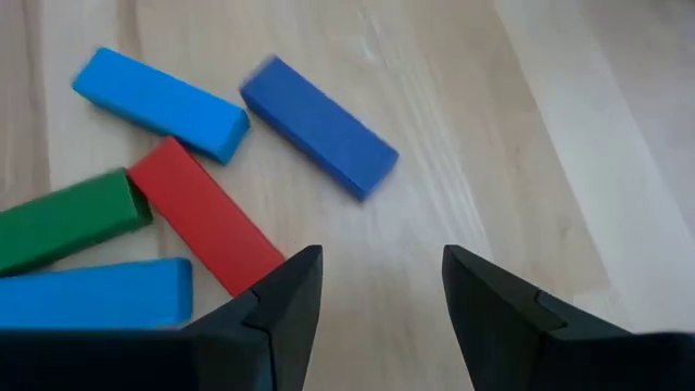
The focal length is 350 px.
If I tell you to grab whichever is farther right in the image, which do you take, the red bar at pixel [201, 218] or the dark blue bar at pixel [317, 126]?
the dark blue bar

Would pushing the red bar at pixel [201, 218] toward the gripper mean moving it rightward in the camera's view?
yes

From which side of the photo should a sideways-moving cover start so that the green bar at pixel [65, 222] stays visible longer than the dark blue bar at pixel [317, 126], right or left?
right

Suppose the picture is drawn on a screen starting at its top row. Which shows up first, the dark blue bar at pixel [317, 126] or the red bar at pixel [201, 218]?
the dark blue bar

